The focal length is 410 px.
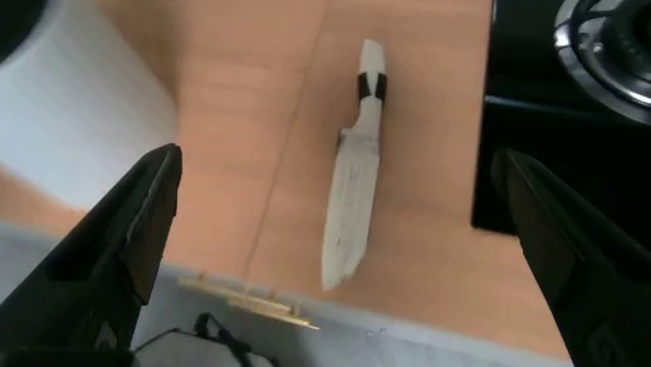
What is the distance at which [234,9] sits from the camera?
1.688 ft

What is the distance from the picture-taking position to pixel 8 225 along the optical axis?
1.393ft

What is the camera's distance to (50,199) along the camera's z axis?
0.433 metres

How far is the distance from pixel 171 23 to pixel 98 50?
0.724 feet

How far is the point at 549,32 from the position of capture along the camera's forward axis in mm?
469

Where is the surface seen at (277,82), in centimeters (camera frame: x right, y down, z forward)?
(-5.7, -11.7, 47.0)

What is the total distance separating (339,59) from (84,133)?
0.281m

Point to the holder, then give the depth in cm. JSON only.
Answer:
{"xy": [23, 81], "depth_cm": 26.4}

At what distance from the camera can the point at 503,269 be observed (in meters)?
0.380

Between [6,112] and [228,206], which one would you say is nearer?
[6,112]

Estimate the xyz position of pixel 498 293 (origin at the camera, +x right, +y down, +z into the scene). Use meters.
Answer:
(0.152, 0.097, 0.373)

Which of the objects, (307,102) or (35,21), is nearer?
(35,21)

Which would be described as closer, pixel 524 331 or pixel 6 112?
pixel 6 112

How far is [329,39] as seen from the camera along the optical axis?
19.22 inches

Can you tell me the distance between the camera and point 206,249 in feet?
1.321

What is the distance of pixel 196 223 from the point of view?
41.3 cm

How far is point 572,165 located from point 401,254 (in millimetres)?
193

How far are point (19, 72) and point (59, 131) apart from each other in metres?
0.058

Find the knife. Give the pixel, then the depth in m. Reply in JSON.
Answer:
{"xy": [357, 181], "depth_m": 0.403}
